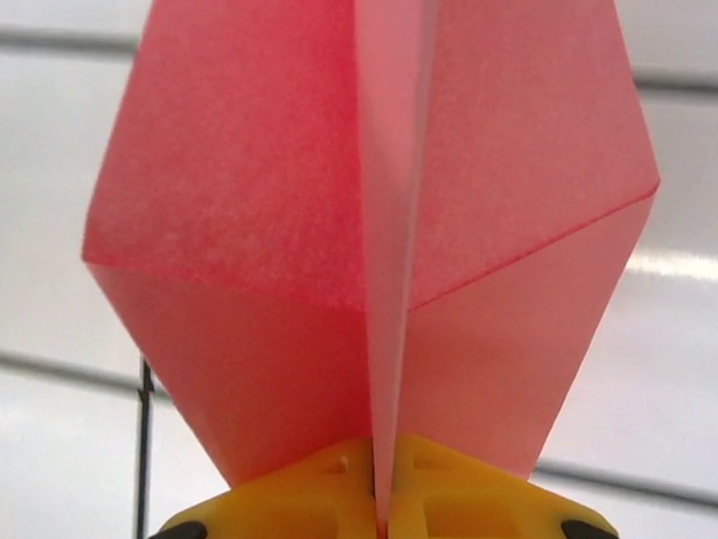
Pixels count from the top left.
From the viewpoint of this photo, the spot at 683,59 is 12.2 cm away.
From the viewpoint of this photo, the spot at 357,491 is 7.0 cm away.
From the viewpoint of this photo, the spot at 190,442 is 16.6 cm away.
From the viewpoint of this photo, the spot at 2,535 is 18.8 cm away.
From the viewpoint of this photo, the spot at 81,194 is 16.2 cm away.
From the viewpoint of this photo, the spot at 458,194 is 7.0 cm away.
